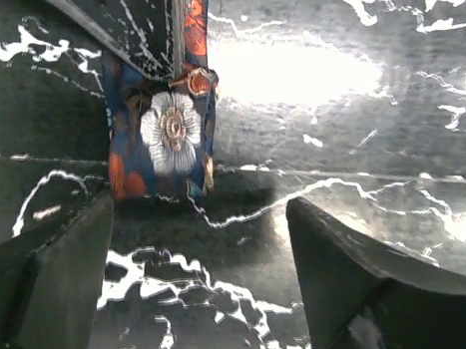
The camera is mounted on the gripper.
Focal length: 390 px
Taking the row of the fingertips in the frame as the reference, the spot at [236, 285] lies below it.
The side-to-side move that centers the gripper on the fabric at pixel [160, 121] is 0.5 inches left.
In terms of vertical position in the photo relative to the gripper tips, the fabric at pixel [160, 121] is further up.
